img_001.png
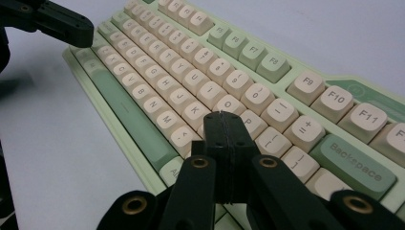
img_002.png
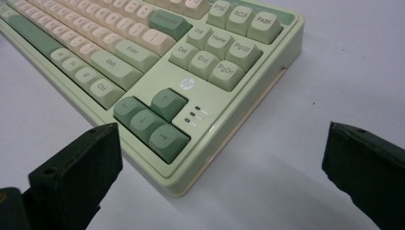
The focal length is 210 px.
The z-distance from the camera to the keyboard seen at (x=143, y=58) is 15.5 centimetres.
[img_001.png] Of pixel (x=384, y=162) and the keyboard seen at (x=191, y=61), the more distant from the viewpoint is the keyboard seen at (x=191, y=61).
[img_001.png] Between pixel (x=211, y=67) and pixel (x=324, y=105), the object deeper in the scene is pixel (x=211, y=67).
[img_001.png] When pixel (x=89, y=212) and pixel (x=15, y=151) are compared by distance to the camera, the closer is pixel (x=89, y=212).
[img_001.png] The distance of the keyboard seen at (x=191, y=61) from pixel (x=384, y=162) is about 14.5 centimetres.
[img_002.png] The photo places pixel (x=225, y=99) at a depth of 12.8 centimetres.
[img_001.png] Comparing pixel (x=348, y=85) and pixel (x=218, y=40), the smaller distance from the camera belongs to pixel (x=348, y=85).
